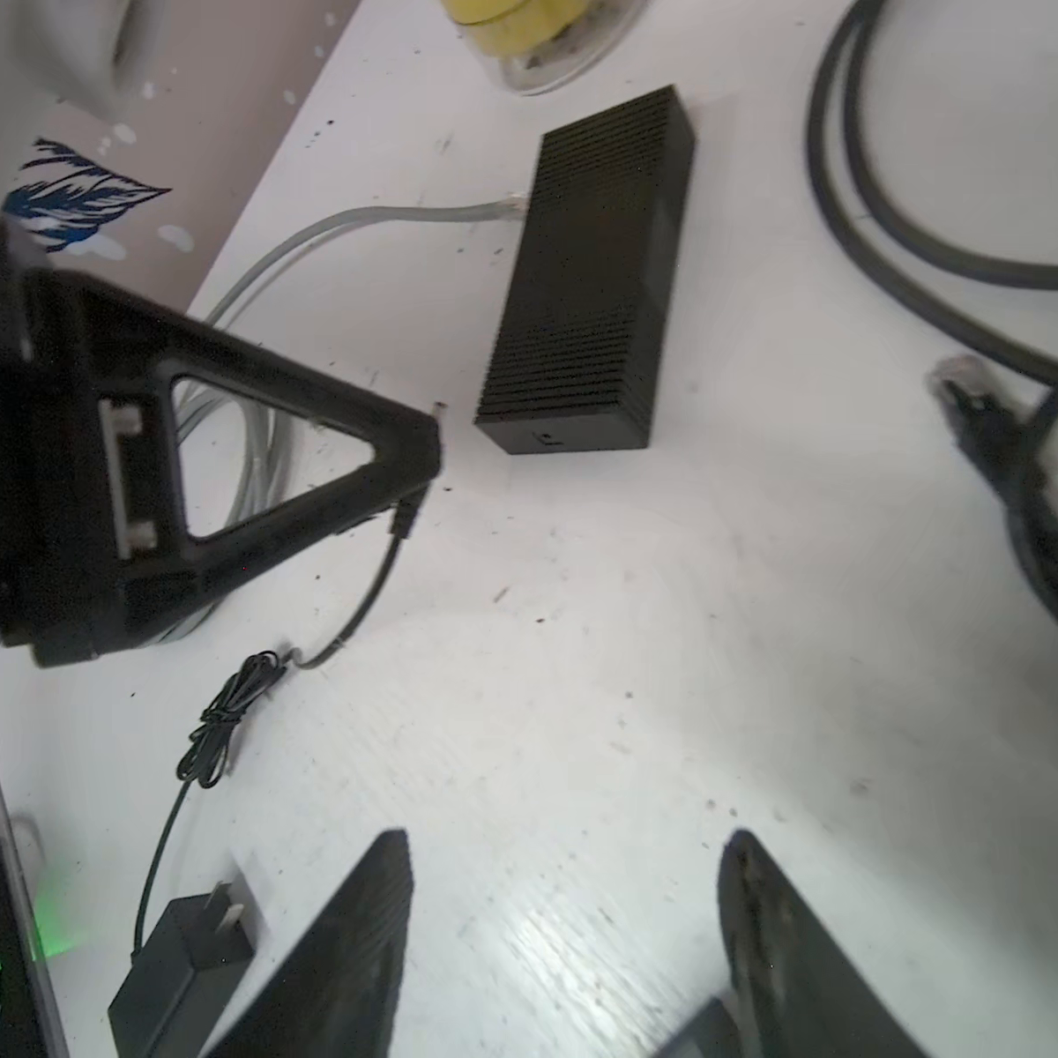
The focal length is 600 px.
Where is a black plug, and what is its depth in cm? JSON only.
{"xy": [194, 957], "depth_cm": 22.9}
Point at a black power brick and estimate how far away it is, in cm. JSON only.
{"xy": [577, 361], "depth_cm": 21.9}
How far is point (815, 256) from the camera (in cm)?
21.5
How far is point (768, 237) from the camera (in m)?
0.227
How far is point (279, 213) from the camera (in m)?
0.465
